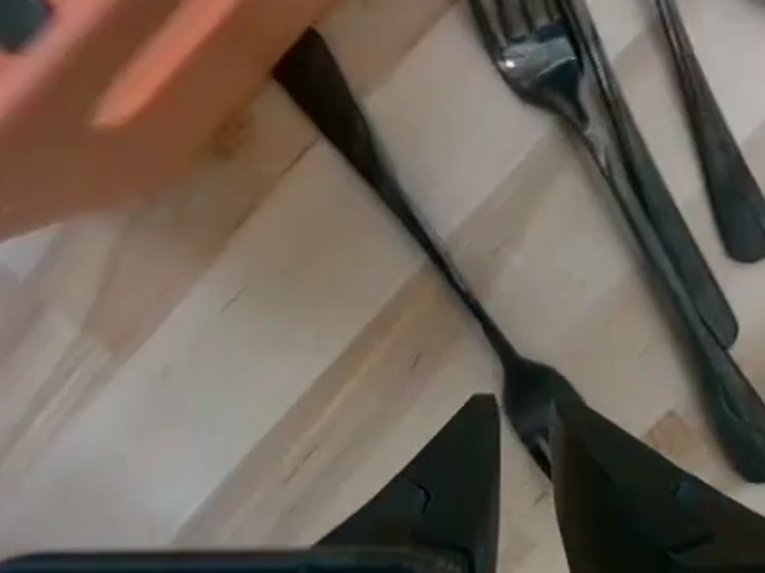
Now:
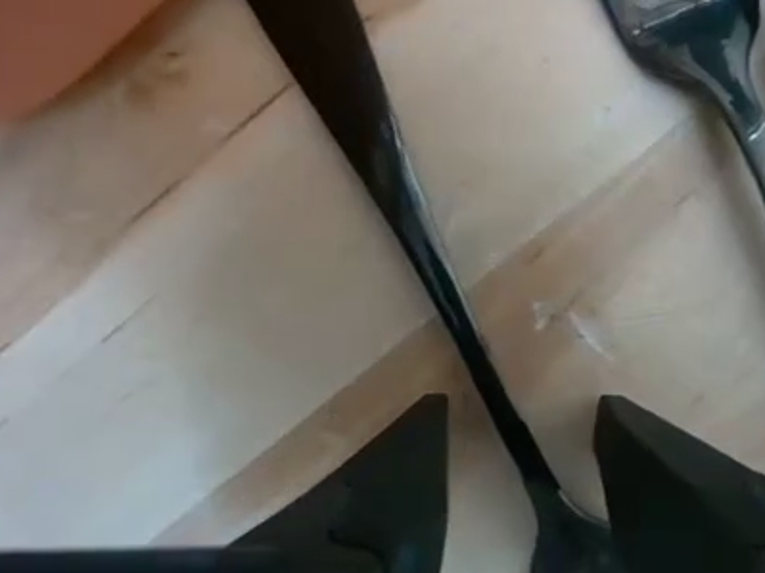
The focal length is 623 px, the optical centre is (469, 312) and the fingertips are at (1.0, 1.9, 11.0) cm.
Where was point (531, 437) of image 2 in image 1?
[493, 322]
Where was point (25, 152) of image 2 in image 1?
[157, 199]
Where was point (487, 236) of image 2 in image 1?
[450, 210]
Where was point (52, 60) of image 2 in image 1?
[178, 143]
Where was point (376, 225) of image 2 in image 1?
[383, 210]
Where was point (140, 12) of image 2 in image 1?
[224, 107]
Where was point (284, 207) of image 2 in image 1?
[325, 210]
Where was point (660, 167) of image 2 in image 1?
[541, 156]
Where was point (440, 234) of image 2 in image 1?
[421, 212]
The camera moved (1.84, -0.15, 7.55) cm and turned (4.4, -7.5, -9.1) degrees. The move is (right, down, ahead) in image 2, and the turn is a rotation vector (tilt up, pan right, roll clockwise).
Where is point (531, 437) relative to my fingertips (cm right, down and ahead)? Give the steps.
Same point in image 1: (493, 322)
Lens distortion: small
With the camera's turn undone = (493, 322) rotated by (-4.4, 7.5, 9.1) degrees = (570, 381)
Parallax in y = 381 - 437 = -56 px
Pixels from centre = 381 - 312 = 69 px
Depth = (focal length · move down - pixels from centre · move ahead) / parallax = (623 · (-0.15) - 69 · 7.55) / (-56) = (-93.45 - 520.95) / (-56) = -614.4 / (-56) = 11.0 cm
Right of the camera = (x - centre x) · depth / focal length = (531 - 469) · 11.0 / 623 = 1.1 cm
Down from the camera = (y - centre y) · depth / focal length = (437 - 312) · 11.0 / 623 = 2.2 cm
Offset = (right, down, depth) - fingertips = (1.1, 2.2, 11.0) - (1.0, 1.9, 11.0) = (0.1, 0.3, 0.0) cm
Between the fingers? yes
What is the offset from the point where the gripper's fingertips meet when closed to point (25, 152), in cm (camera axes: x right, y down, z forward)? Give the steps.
Same point in image 1: (157, 199)
Lens distortion: small
With the camera's turn undone = (157, 199) rotated by (-4.4, 7.5, 9.1) degrees = (273, 214)
Parallax in x = 273 - 25 = 248 px
Pixels from centre = 273 - 469 = -196 px
Depth = (focal length · move right - pixels from centre · move ahead) / parallax = (623 · 1.84 - (-196) · 7.55) / 248 = (1146.32 - (-1479.8)) / 248 = 2626.12 / 248 = 10.6 cm
Right of the camera ≈ -7.7 cm
Down from the camera ≈ -2.8 cm
Offset = (right, down, depth) - fingertips = (-7.7, -2.8, 10.6) - (1.0, 1.9, 11.0) = (-8.7, -4.7, -0.4) cm
Between the fingers? no
